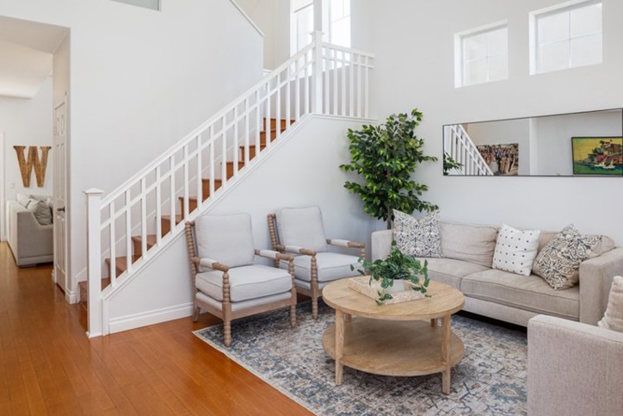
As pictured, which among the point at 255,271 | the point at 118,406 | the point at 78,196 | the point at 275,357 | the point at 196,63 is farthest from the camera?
the point at 196,63

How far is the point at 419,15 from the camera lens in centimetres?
489

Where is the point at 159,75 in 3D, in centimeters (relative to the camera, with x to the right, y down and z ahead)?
(-181, -158, 492)

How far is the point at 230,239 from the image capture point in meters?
3.94

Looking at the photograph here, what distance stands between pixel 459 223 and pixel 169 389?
3264mm

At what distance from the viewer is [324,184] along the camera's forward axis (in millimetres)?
4997

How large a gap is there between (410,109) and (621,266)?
271 cm

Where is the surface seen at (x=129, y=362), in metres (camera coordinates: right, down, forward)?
(-1.29, 1.08, 3.08)

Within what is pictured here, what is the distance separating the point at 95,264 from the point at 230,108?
184 centimetres

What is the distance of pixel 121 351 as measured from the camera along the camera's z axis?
3250 mm

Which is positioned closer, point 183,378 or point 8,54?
point 183,378

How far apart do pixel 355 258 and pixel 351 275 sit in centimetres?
20

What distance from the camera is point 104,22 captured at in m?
4.43

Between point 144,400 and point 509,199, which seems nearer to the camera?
point 144,400

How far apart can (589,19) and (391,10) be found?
7.49 feet

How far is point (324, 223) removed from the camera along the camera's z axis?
5.09m

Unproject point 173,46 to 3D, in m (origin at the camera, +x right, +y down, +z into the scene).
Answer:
(-1.68, -1.96, 5.02)

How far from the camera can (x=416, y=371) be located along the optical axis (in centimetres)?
254

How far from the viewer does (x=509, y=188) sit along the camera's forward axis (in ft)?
14.1

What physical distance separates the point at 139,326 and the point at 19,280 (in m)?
2.84

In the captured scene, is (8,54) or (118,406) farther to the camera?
(8,54)

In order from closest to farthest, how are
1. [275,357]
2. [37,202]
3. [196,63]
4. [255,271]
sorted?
[275,357]
[255,271]
[196,63]
[37,202]

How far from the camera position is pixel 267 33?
791cm
